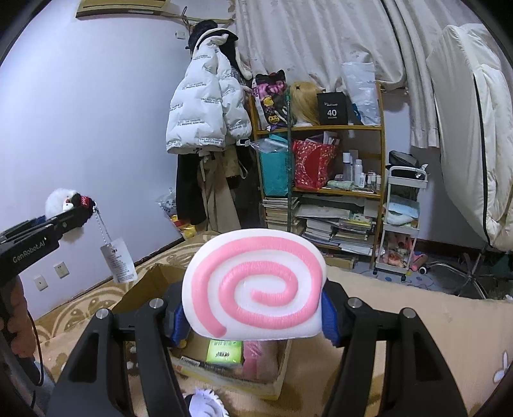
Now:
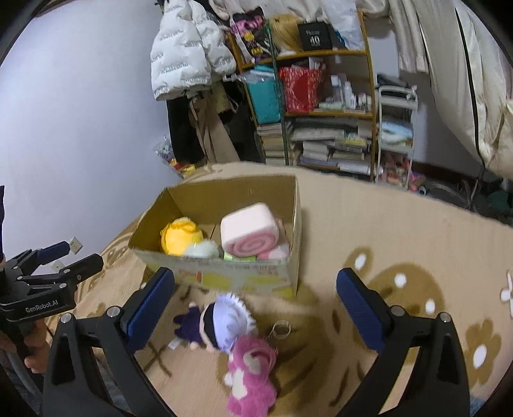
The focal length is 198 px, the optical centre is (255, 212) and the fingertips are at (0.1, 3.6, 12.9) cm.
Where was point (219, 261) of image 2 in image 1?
[201, 369]
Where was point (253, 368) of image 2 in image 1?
out of view
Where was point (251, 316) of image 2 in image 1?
[228, 414]
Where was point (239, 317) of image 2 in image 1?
[215, 413]
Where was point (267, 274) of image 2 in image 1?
[250, 387]
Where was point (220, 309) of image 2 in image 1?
[197, 403]
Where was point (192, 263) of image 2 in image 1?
[173, 360]
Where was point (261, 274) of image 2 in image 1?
[244, 386]
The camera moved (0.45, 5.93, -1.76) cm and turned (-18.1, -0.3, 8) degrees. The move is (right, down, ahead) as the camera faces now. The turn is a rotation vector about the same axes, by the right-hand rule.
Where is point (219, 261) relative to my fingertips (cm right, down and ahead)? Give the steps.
Same point in image 1: (201, 369)
Lens distortion: too large to triangulate
Depth by eye: about 21.2 cm
Right of the camera: about -4.0 cm
Down from the camera: about 5.3 cm
From the fingertips = (right, down, depth) - fingertips = (-4.0, 5.3, 21.2) - (0.1, 3.6, 12.9) = (-4.1, 1.7, 8.3) cm
If I closed now, would that point be between the fingertips? no
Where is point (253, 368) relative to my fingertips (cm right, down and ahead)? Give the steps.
Same point in image 1: out of view, so can't triangulate
Depth by eye: about 15.8 cm
Right of the camera: about -0.2 cm
Down from the camera: about 16.1 cm
From the fingertips = (right, down, depth) - fingertips = (-0.2, 16.1, 15.8) - (0.1, 3.6, 12.9) = (-0.3, 12.5, 2.9) cm
If I closed now, would that point be between the fingertips? no
